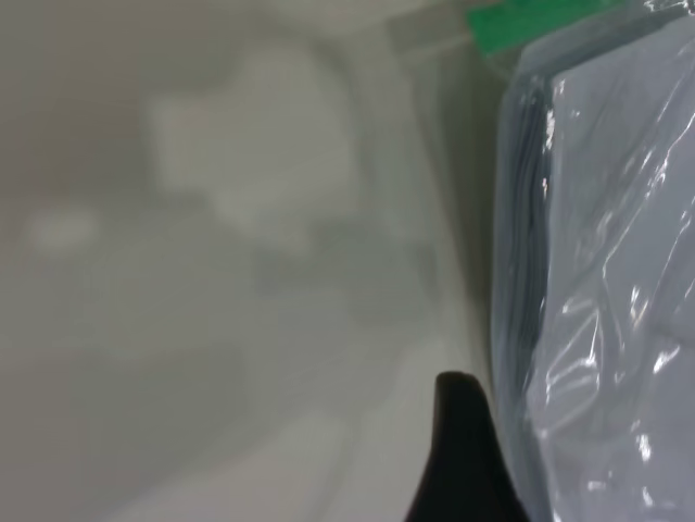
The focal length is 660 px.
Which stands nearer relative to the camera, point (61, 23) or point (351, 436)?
point (61, 23)

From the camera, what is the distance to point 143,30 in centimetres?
17.4

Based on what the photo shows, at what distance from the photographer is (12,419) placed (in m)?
0.176

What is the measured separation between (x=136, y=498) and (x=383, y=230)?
4.31 inches

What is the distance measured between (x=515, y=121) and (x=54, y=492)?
0.176 metres

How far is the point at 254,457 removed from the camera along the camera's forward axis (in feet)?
0.684

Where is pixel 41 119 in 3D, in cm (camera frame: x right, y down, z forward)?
(-7.8, -3.7, 16.7)

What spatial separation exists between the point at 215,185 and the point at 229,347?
48mm

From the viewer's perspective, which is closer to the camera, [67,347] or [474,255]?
[67,347]

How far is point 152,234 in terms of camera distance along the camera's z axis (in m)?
0.184

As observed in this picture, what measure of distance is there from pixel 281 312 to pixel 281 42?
3.12 inches

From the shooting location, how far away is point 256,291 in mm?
200

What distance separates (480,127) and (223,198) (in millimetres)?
92

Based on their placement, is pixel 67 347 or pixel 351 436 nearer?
pixel 67 347

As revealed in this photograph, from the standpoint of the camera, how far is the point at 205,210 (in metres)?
0.189

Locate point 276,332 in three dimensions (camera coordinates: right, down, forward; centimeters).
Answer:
(-2.4, 2.0, 20.5)

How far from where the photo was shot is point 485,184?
0.759 feet

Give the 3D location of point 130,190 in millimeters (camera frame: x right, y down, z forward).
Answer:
(-60, -21, 179)

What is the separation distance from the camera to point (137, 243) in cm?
18.2

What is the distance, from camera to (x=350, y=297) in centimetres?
21.4
